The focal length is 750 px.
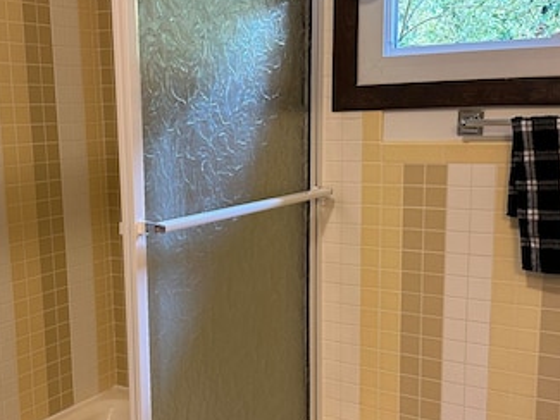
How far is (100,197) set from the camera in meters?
2.48

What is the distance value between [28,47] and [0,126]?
27 cm

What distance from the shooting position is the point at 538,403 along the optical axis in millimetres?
1934

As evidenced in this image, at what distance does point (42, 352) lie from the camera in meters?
2.29

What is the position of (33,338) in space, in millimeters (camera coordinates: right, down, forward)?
(-763, 397, 2254)

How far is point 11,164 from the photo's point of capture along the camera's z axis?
7.05 ft

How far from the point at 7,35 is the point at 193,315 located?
1.05m

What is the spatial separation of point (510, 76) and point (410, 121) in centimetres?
26

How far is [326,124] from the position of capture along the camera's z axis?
2.11 m

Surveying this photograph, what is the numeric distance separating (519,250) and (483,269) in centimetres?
10

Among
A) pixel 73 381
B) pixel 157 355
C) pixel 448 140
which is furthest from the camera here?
pixel 73 381

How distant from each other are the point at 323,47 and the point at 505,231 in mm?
687

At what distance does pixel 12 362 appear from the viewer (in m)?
2.18

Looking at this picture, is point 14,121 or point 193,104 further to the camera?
point 14,121

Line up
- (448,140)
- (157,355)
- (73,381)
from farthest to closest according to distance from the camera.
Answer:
1. (73,381)
2. (448,140)
3. (157,355)

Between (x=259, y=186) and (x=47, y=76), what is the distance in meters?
0.85

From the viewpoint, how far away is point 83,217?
2418 millimetres

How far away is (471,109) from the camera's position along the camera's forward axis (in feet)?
6.27

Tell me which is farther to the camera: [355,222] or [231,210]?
[355,222]

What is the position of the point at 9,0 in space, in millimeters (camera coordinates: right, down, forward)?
(-782, -605, 2130)

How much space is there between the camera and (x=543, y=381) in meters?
1.92

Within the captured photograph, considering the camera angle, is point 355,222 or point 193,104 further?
point 355,222

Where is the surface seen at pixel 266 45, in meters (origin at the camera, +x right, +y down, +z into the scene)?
(-0.04, -0.41, 1.88)
